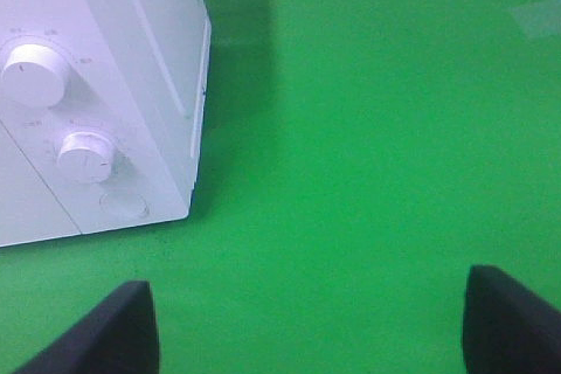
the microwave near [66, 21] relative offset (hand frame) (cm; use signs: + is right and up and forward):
-13, +3, +24
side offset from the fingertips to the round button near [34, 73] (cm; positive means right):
-15
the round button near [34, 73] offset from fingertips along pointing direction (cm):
24
